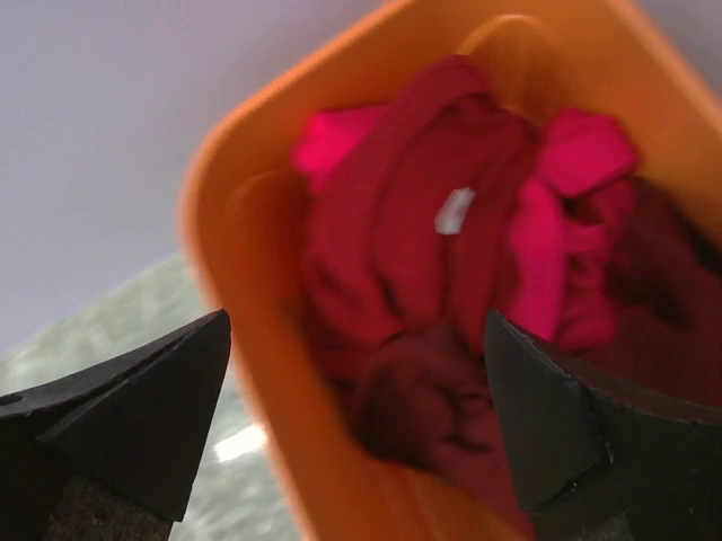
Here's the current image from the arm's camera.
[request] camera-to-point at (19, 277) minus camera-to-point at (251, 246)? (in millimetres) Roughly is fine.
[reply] 92
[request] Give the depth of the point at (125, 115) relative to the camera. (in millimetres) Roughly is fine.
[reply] 287
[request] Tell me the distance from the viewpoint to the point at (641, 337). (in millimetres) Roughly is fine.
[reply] 240
